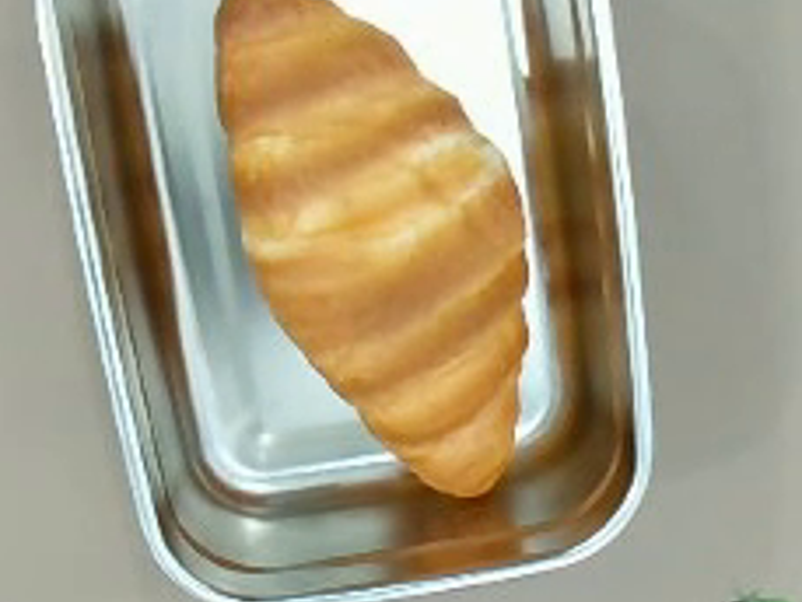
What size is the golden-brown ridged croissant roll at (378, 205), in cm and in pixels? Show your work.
Actual span ~ 12.8 cm
Edge pixels: (338, 6), (436, 493)
Span in pixels = sqrt((436 - 338)**2 + (493 - 6)**2) = 497 px
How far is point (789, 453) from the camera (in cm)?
36.1
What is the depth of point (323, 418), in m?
0.355
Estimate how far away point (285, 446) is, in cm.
35.8
